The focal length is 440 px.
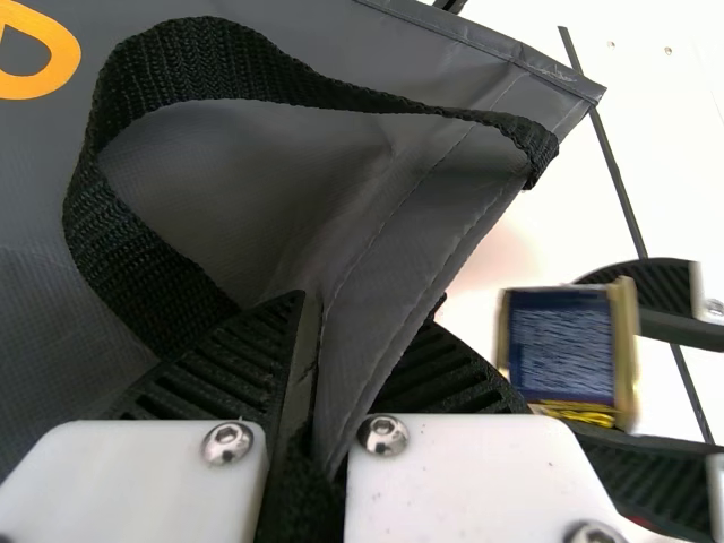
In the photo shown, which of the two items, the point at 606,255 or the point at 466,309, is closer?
the point at 466,309

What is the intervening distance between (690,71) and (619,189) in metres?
0.308

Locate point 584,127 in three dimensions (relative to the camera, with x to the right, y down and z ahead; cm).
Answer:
(25.6, -15.8, 50.5)

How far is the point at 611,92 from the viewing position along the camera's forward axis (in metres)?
0.545

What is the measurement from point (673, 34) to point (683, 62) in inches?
1.81

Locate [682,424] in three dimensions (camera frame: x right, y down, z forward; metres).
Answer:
(0.341, 0.171, 0.465)

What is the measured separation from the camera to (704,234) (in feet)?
1.850

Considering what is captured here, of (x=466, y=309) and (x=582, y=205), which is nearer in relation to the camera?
(x=466, y=309)

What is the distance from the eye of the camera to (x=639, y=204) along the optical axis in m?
0.516

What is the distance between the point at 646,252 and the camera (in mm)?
500

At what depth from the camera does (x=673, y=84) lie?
2.022 feet

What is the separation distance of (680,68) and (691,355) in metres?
0.421

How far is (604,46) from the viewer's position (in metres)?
0.561

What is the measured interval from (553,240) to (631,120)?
0.242 meters

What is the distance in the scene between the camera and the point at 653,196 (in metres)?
0.533

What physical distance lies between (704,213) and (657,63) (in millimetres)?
219

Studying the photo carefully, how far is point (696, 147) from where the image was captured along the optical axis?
1.976 ft

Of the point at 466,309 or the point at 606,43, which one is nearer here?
the point at 466,309

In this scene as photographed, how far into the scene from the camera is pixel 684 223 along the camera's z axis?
1.804 feet

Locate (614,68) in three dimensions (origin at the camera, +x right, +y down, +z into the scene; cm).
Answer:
(32.4, -25.1, 56.0)

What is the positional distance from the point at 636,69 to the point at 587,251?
1.002 ft
